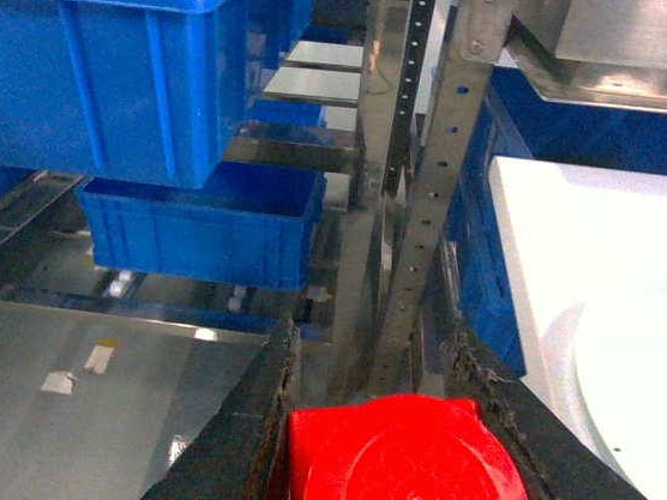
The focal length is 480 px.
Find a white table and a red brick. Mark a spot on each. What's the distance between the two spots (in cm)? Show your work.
White table: at (559, 226), depth ≈ 38.9 cm
Red brick: at (397, 457), depth ≈ 6.2 cm
Gap in the image plane ≈ 18.4 cm
Depth gap = 38.9 − 6.2 = 32.7 cm
Total distance = √(gap in the image plane² + depth gap²) = √(18.4² + 32.7²) = 37.5 cm
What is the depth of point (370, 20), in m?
0.483
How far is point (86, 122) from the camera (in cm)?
39.2
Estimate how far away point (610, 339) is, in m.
0.292
